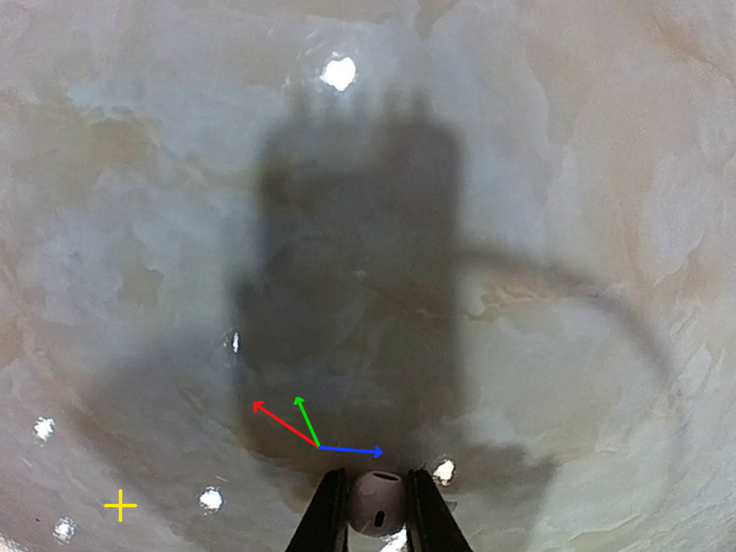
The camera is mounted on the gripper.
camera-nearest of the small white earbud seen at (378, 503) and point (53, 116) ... Point (53, 116)
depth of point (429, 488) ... 8.1 centimeters
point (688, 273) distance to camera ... 8.1 centimeters
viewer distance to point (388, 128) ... 6.9 centimeters
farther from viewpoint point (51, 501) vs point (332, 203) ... Point (51, 501)
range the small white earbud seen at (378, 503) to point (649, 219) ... 8.9 centimeters
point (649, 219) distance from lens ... 7.6 centimeters
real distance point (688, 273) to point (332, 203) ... 8.8 centimeters
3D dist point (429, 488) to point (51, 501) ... 12.9 centimeters
